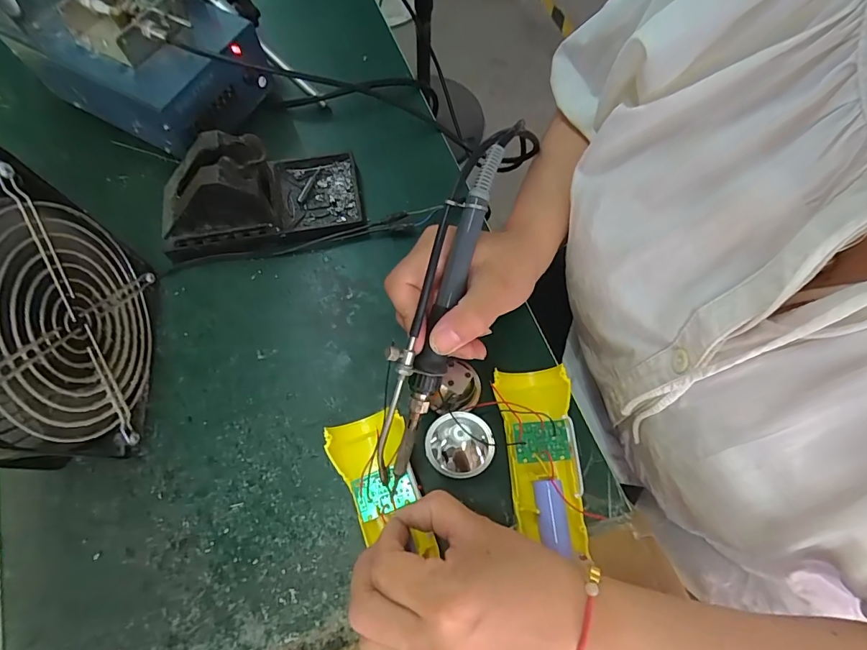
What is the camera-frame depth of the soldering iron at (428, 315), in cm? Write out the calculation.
Opposite edges: (522, 121), (379, 467)
Actual size across the view: about 21.4 cm
Apparent size = sqrt((522 - 379)^2 + (467 - 121)^2) = 374 px
Focal length: about 430 px
Depth = focal length * actual size / apparent size = 430 * 21.4 / 374 = 24.6 cm
